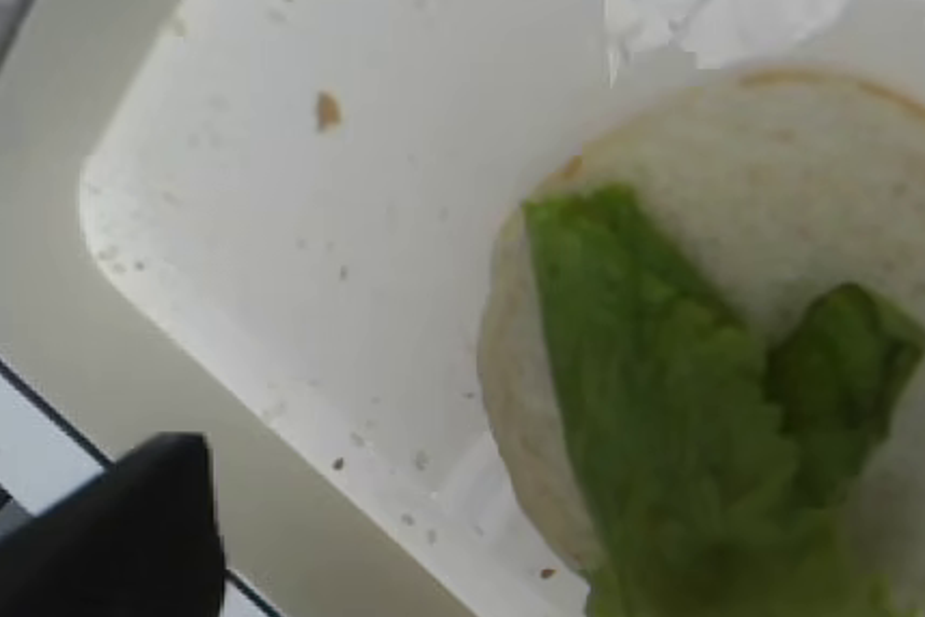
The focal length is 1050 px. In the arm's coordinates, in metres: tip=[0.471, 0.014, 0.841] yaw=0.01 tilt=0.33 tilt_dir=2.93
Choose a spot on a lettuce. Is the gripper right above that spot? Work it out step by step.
Lettuce: pixel (691, 456)
Where the gripper would land: (637, 429)
Gap right in the picture ≈ 0.007 m
Gap up in the picture ≈ -0.003 m
Picture right, in the arm's axes = (cos(yaw), sin(yaw)) = (cos(0.01), sin(0.01)) = (1.000, 0.010)
Picture up, in the arm's axes = (-sin(yaw), cos(yaw)) = (-0.010, 1.000)
Move = gap right × picture right + gap up × picture up = 0.007 × (1.000, 0.010) + (-0.003) × (-0.010, 1.000) = (0.007, -0.003) m
Goal = tip + move = (0.471, 0.014) + (0.007, -0.003) = (0.478, 0.011) m
Distance to move = √(0.007² + (-0.003)²) = 0.008 m
Lined up (within 0.02 m)? 0.008 < 0.02, so yes
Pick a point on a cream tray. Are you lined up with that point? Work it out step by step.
Cream tray: pixel (324, 279)
Where the gripper would land: (637, 429)
Gap right in the picture ≈ -0.070 m
Gap up in the picture ≈ 0.000 m
Picture right, in the arm's axes = (cos(yaw), sin(yaw)) = (cos(0.01), sin(0.01)) = (1.000, 0.010)
Picture up, in the arm's axes = (-sin(yaw), cos(yaw)) = (-0.010, 1.000)
Move = gap right × picture right + gap up × picture up = -0.070 × (1.000, 0.010) + 0.000 × (-0.010, 1.000) = (-0.070, -0.001) m
Goal = tip + move = (0.471, 0.014) + (-0.070, -0.001) = (0.401, 0.013) m
Distance to move = √((-0.070)² + (-0.001)²) = 0.070 m
Lined up (within 0.02 m)? 0.070 ≥ 0.02, so no
